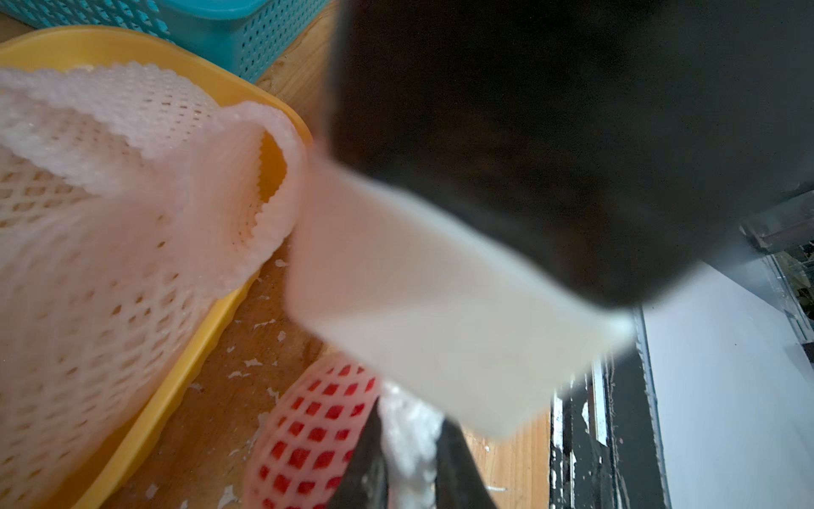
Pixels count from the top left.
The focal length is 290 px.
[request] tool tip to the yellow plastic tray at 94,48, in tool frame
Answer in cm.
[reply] 19.4 cm left, 11.0 cm up, 14.4 cm forward
